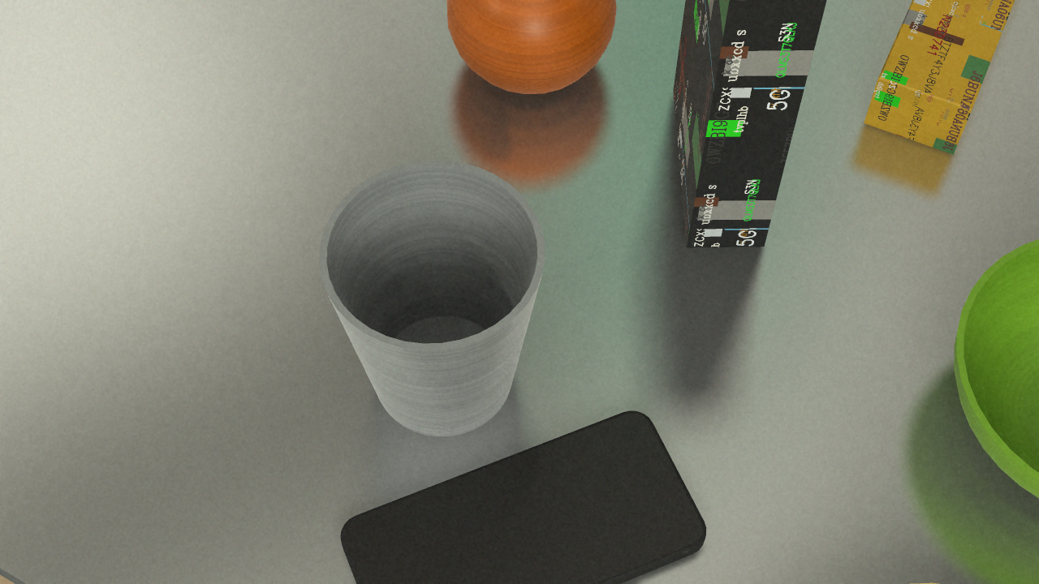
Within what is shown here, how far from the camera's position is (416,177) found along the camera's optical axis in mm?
625

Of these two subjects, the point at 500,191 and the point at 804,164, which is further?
the point at 804,164

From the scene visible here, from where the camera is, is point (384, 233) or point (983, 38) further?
point (983, 38)

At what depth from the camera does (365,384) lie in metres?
0.69

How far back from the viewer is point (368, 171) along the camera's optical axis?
747mm

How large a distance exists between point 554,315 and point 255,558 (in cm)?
17.6

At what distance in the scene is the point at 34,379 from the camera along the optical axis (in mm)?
687

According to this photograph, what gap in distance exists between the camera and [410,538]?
638mm

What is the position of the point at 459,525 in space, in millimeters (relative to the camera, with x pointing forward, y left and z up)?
(641, 25, -99)

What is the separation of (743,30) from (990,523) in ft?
0.79

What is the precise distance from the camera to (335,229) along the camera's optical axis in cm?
60.8

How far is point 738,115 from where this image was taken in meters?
0.64

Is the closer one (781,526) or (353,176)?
(781,526)

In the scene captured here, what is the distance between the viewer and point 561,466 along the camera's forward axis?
655 millimetres

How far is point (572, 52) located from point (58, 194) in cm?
26.0

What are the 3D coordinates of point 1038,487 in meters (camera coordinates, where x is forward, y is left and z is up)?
(0.609, -0.209, -0.079)

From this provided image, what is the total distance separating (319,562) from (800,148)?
31.3 cm

